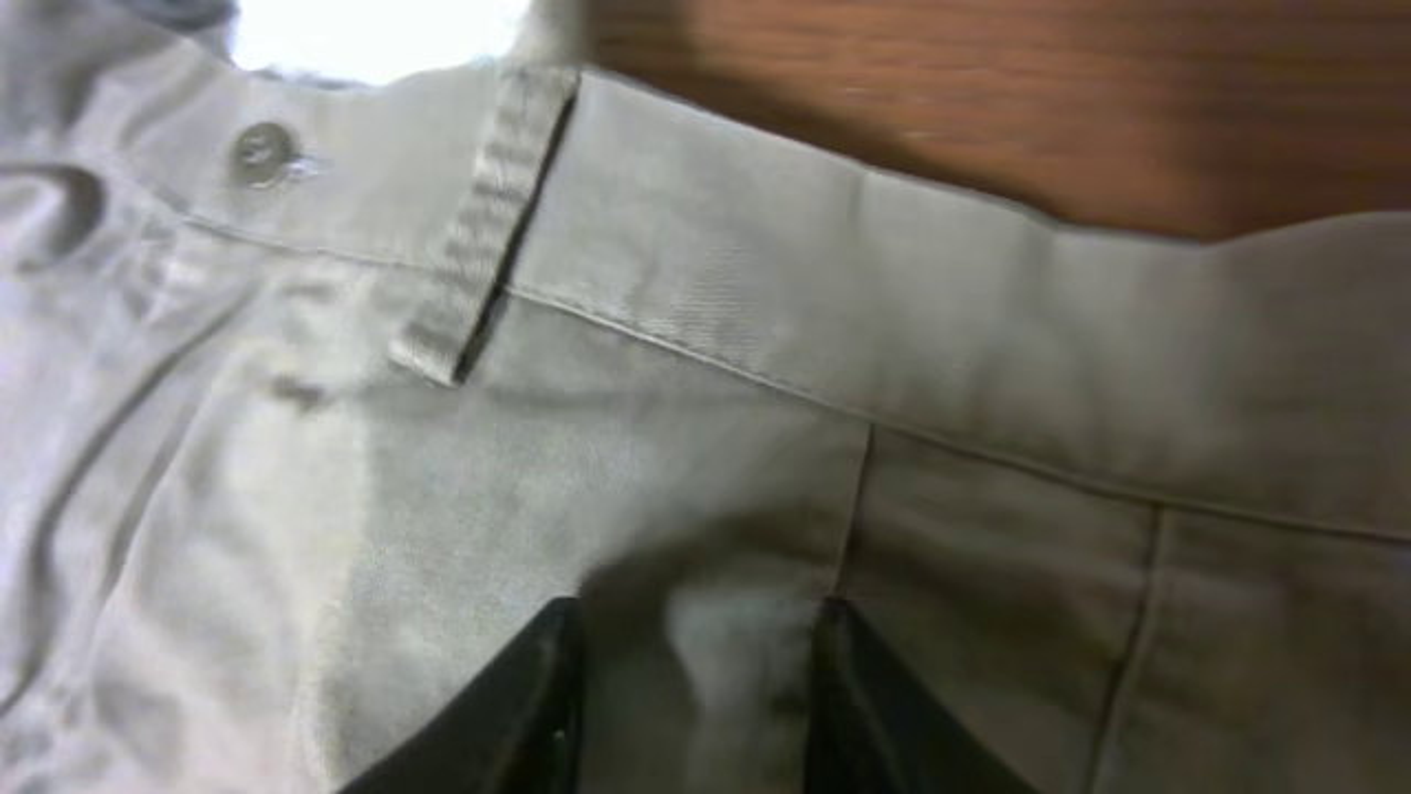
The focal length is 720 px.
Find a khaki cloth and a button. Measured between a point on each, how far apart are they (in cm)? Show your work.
Khaki cloth: at (722, 387), depth ≈ 10.3 cm
Button: at (267, 151), depth ≈ 15.4 cm
Offset across the image ≈ 11.0 cm
Depth offset = 15.4 - 10.3 = 5.1 cm
Distance = √(offset across the image² + depth offset²) = √(11.0² + 5.1²) = 12.1 cm
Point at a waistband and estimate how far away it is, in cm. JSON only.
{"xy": [1162, 371], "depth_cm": 9.7}
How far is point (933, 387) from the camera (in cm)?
9.9
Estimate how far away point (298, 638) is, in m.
0.117
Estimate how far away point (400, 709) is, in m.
0.104
